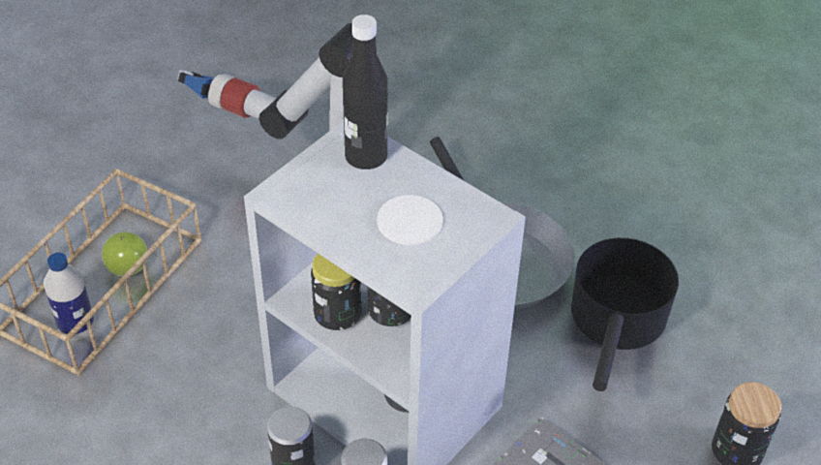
**Question:** Say which is more distant from the camera: the coaster near (410, 220) or the spot at pixel (538, 273).
**Answer:** the spot at pixel (538, 273)

**Question:** I'm trying to tell which is farther from the camera, the jar near (746, 424) or the pot near (624, 290).
**Answer:** the pot

**Question:** Judging by depth only, is the spot at pixel (350, 163) nearer to the viewer than the spot at pixel (184, 146)?
**Answer:** yes

**Question:** For my depth test, please say which of the can near (290, 437) and the spot at pixel (538, 280) is the farther object.
**Answer:** the spot at pixel (538, 280)

